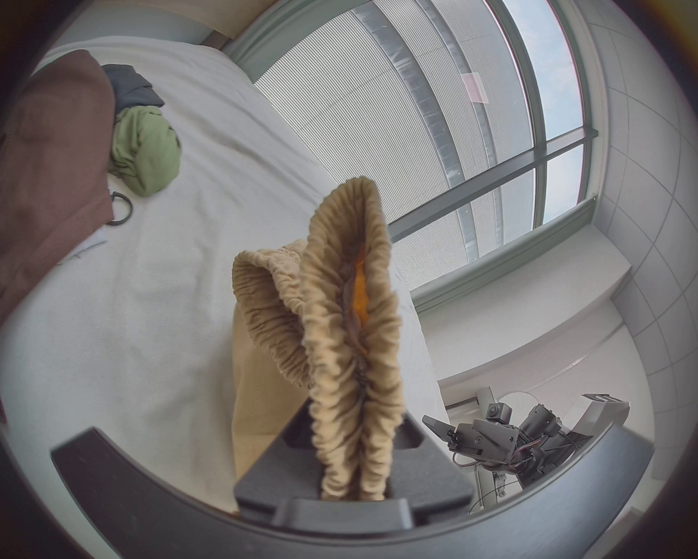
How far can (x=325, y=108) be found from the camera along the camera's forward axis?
2.671 ft

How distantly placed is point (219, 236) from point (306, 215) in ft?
0.891

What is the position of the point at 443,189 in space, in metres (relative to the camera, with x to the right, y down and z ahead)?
(0.735, -0.699, 1.281)

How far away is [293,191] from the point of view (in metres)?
0.451

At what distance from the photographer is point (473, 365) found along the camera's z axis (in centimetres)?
156.1

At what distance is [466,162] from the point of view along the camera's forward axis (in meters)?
1.121

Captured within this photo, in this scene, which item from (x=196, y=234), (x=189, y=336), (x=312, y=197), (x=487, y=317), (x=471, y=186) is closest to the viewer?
(x=189, y=336)

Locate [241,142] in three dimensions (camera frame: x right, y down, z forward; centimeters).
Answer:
(-24.0, -30.6, 32.6)

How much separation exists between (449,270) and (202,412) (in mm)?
2022

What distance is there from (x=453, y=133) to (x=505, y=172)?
20.98 inches

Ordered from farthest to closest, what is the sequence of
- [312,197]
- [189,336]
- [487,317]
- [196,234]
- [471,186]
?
[487,317] > [471,186] > [312,197] > [196,234] > [189,336]

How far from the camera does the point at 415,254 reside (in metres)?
1.591

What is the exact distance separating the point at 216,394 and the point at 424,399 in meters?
0.716

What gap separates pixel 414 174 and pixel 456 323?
153.3 centimetres

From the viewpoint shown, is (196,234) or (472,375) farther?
(472,375)

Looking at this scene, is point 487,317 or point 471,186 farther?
point 487,317

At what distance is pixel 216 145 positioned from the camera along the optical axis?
0.257m

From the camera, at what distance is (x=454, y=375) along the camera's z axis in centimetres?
164.0

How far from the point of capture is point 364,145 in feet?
3.293

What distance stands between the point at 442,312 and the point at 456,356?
0.507 metres

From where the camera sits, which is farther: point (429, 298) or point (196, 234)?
point (429, 298)

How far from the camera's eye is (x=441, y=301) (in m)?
1.895

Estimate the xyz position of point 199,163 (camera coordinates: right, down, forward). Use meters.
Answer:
(-0.234, -0.182, 0.216)
